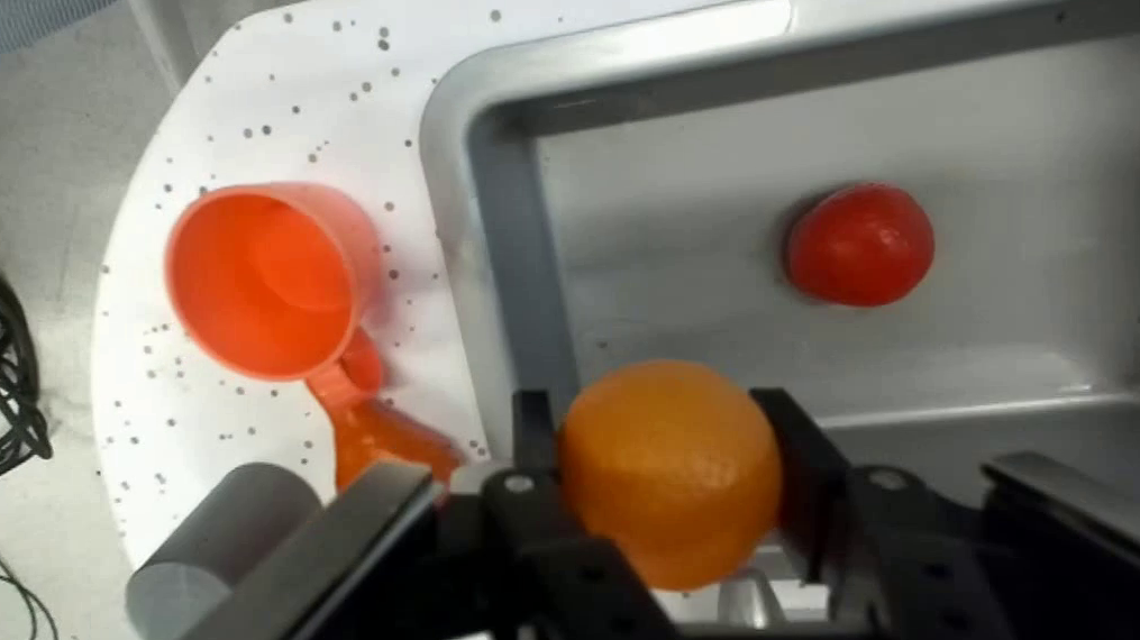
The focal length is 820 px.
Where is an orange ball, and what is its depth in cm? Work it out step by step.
Location: (669, 474)
Opposite edges: (589, 386), (756, 546)
Size in pixels = sqrt((756 - 589)^2 + (546 - 386)^2) = 231 px
Actual size: about 4.1 cm
Depth = focal length * actual size / size in pixels = 820 * 4.1 / 231 = 14.6 cm
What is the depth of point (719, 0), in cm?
21.9
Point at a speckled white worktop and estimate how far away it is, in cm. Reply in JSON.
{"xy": [316, 104], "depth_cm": 25.3}
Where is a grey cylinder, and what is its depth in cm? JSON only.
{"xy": [230, 540], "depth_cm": 29.8}
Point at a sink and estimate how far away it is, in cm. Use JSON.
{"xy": [678, 216], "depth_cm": 28.9}
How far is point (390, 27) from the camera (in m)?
0.240
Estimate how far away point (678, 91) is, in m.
0.272
